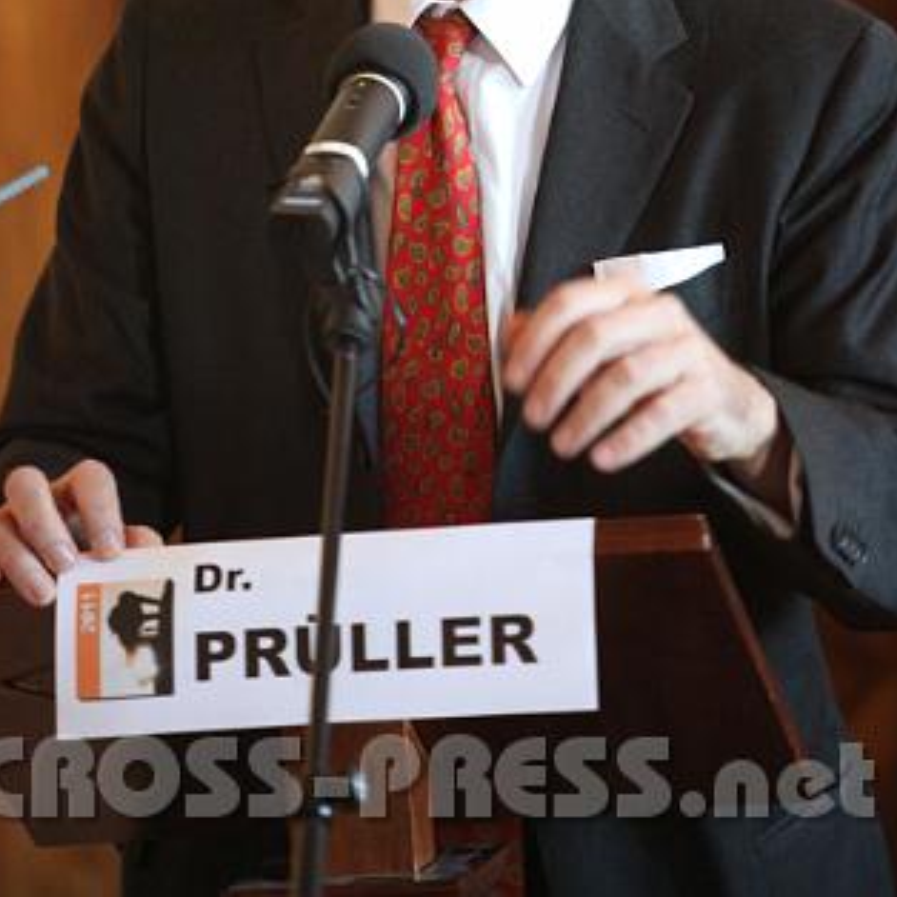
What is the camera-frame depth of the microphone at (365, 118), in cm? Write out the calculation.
Edges: (417, 30), (325, 235)
True size across the view: about 10.2 cm
Size in pixels = sqrt((417 - 325)^2 + (235 - 30)^2) = 225 px
Focal length: about 9800 px
Distance from the camera = focal length * true size / size in pixels = 9800 * 10.2 / 225 = 444.3 cm
